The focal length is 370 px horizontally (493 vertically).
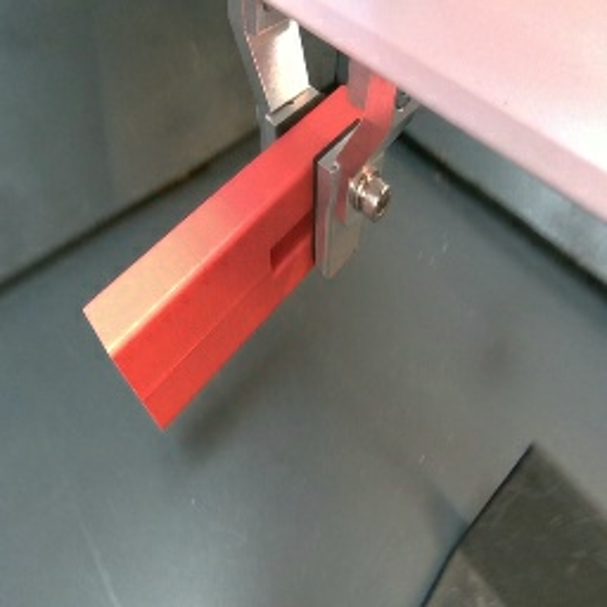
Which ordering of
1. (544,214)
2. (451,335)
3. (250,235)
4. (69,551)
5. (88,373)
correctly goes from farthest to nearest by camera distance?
(544,214) > (451,335) > (88,373) > (69,551) > (250,235)

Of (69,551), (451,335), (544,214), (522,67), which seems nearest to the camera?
(522,67)

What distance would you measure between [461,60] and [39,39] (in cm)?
21.0

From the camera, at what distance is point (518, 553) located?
0.128m

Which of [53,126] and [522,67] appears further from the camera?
[53,126]

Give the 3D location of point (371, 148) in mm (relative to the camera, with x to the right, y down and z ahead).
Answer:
(23, -36, 114)

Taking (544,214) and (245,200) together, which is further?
(544,214)

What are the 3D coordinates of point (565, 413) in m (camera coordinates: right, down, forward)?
(0.128, 0.039, 0.174)

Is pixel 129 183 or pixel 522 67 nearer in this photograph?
pixel 522 67

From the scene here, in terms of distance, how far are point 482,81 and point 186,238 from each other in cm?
7.8

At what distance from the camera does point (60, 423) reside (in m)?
0.159

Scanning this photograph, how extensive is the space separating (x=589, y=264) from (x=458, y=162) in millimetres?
86

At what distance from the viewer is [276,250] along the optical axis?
0.131 metres

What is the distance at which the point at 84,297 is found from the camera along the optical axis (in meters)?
0.190

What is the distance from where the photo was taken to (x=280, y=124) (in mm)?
127

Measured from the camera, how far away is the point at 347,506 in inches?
5.90

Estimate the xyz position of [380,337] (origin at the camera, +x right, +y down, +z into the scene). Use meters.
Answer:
(0.043, 0.013, 0.189)

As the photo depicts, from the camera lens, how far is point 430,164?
25.6cm

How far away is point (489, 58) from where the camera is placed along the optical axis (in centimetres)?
6.2

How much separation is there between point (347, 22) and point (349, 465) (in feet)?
0.412

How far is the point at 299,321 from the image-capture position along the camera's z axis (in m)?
0.191

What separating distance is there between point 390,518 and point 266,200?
0.107 m
